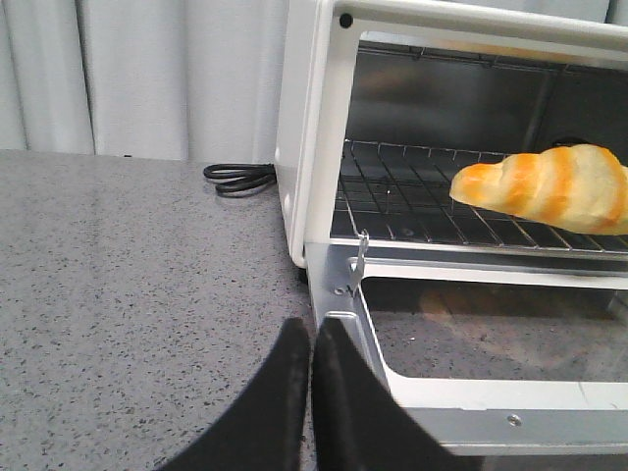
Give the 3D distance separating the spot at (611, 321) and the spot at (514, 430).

200 millimetres

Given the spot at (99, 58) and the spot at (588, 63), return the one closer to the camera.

the spot at (588, 63)

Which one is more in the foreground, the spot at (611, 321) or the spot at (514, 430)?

the spot at (514, 430)

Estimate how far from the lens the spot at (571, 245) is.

386 millimetres

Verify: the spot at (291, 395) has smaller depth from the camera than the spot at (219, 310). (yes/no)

yes

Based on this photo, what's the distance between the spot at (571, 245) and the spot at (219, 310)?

277 millimetres

